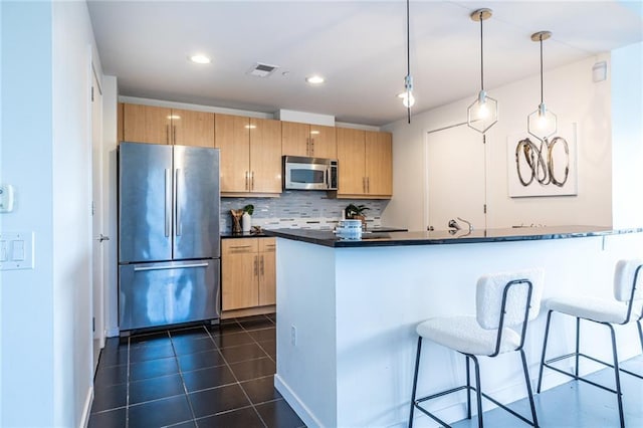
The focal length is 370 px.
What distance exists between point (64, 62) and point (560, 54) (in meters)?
3.44

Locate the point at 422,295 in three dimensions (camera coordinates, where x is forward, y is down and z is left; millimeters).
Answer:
(1960, 436, -538)

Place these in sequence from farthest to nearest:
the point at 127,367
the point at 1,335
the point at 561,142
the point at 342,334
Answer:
the point at 561,142
the point at 127,367
the point at 342,334
the point at 1,335

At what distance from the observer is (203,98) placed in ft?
13.5

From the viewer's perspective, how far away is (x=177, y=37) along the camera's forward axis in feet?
8.71

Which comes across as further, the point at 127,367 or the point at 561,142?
the point at 561,142

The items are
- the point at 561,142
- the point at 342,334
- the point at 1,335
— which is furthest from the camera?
the point at 561,142

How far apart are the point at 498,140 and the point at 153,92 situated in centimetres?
365

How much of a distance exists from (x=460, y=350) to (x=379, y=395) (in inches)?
19.6

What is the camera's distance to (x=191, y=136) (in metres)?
4.01

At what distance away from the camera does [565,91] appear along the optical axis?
323 centimetres

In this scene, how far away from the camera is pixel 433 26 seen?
2.54 m

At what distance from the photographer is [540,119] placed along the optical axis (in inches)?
106

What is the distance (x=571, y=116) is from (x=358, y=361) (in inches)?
113

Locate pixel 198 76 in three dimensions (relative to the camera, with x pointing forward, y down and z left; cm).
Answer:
(343, -128, 115)

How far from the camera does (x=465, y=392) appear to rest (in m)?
2.06

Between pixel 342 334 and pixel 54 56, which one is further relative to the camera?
pixel 342 334

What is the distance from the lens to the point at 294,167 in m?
4.57

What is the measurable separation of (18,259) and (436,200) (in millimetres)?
4185

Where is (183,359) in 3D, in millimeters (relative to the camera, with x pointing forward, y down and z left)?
(2918, 1152, 1096)

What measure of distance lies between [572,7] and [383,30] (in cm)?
118

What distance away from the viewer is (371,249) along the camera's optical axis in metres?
1.84

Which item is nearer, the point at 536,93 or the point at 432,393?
the point at 432,393
